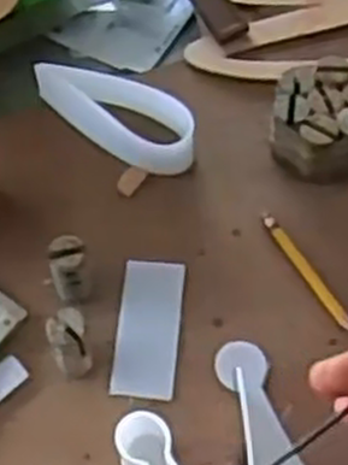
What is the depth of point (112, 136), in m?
0.668
